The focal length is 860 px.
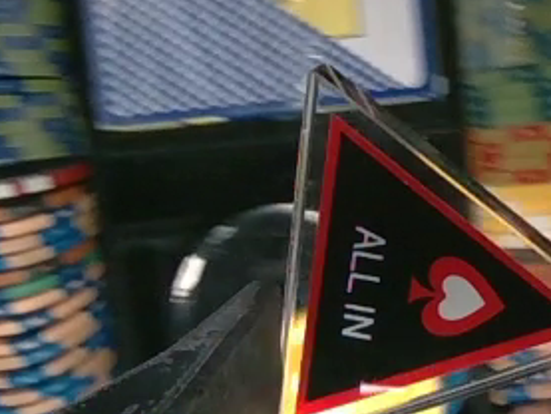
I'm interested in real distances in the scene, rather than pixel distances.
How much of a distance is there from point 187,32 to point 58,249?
0.07 metres

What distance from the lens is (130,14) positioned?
23.5 cm

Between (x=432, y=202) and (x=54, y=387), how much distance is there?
0.14 metres

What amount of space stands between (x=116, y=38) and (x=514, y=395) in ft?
0.45

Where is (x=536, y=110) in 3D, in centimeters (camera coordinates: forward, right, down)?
(18.5, 5.8, -2.2)

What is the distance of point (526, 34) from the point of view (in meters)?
0.18

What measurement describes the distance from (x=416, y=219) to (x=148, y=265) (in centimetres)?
12.6

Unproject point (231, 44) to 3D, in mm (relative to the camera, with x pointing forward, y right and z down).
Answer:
(227, -10, -41)

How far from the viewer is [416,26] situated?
211mm

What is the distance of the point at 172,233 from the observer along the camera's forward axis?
0.816ft

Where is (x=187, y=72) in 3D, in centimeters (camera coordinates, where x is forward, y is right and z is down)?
(23.2, -2.1, -3.5)

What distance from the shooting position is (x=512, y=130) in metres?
0.19

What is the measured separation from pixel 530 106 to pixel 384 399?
0.259ft

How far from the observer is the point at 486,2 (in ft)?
0.63

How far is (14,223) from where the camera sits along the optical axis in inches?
9.27

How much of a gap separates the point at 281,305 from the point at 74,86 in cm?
12.5

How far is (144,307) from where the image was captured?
0.25 m

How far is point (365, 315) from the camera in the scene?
142 millimetres
